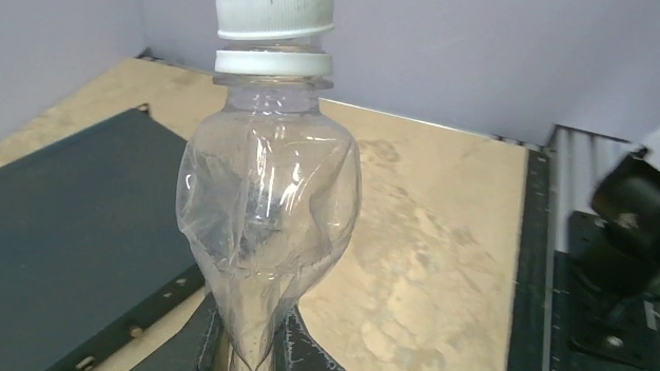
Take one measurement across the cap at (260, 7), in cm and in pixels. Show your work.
Physical size ≈ 2.8 cm
Edges: (216, 7), (332, 7)
Size in the image = 332 - 216 = 116 px
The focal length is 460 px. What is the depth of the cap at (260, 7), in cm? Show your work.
Distance = focal length × physical size / size in the image = 460 × 2.8 / 116 = 11.1 cm
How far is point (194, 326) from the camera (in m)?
0.114
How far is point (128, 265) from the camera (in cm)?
43.8
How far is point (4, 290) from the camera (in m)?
0.417
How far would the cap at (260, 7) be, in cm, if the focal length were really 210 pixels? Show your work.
Distance = focal length × physical size / size in the image = 210 × 2.8 / 116 = 5.1 cm
